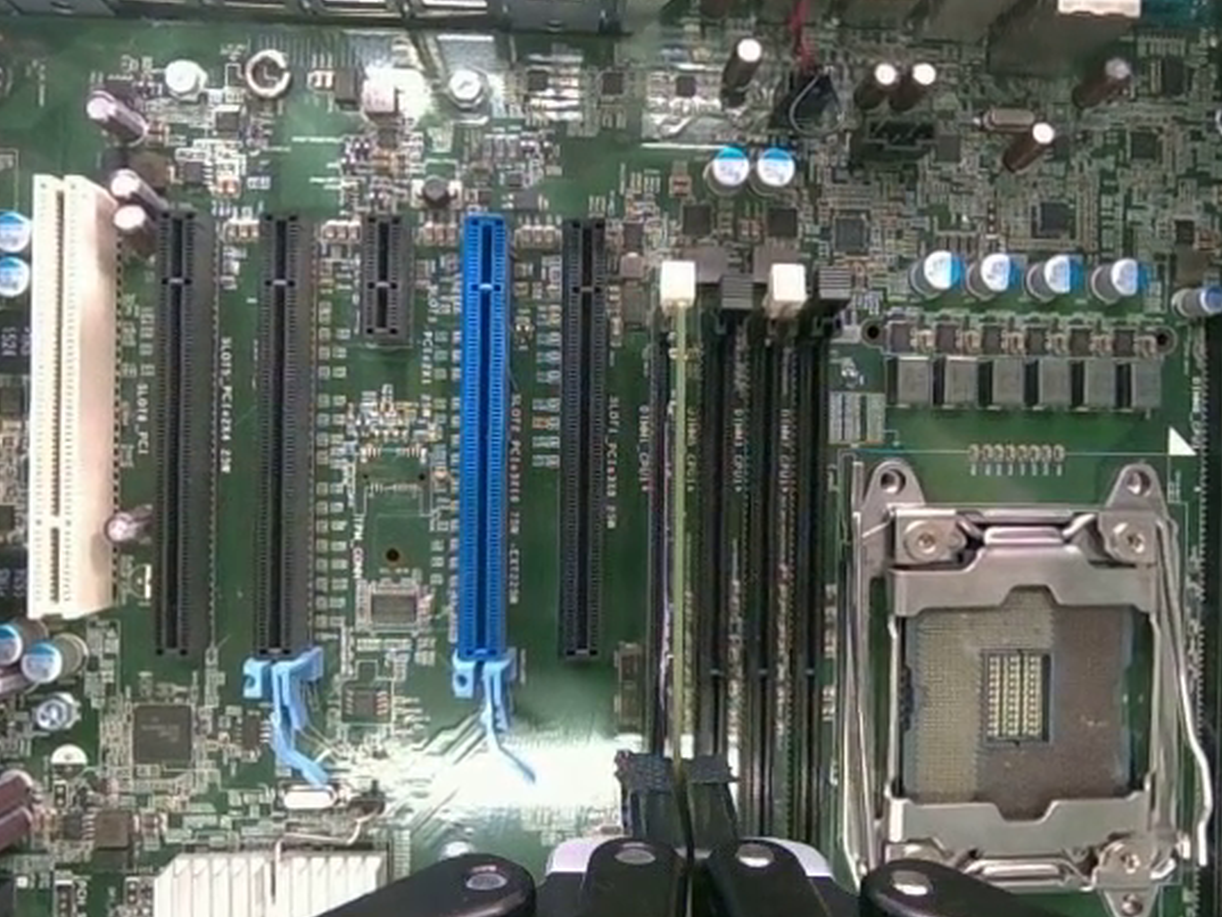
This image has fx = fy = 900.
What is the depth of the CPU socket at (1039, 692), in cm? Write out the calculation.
Physical span ≈ 7.8 cm
Edge pixels: (842, 689), (1190, 696)
Span in the image = √((1190 − 842)² + (696 − 689)²) = 348 px
Distance from the camera = focal length × physical span / span in the image = 900 × 7.8 / 348 = 20.2 cm
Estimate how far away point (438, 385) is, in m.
0.192
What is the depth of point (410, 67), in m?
0.191
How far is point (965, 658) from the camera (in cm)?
19.5
